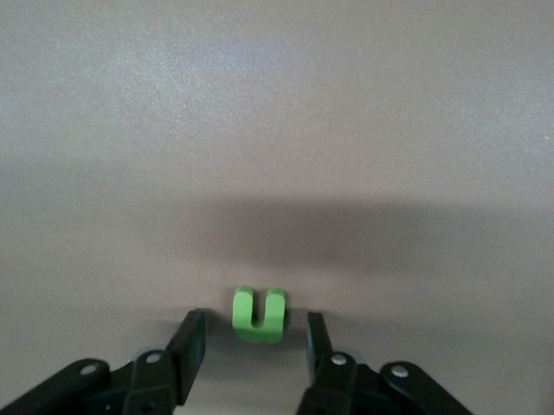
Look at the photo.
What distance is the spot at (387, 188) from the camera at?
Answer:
Approximately 6 in.
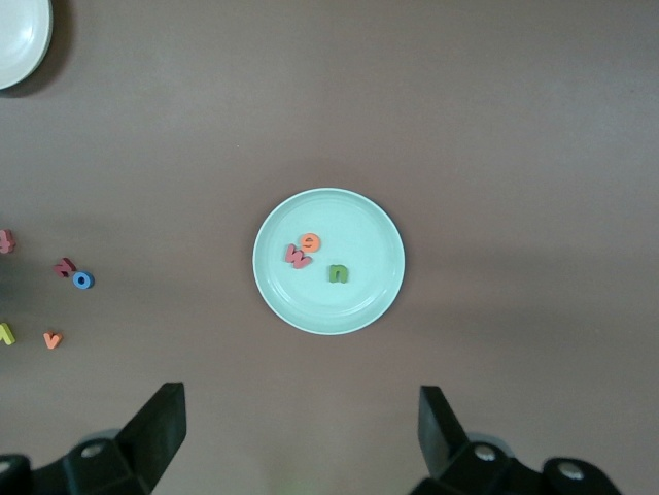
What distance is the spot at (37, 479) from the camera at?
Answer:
Approximately 4 in.
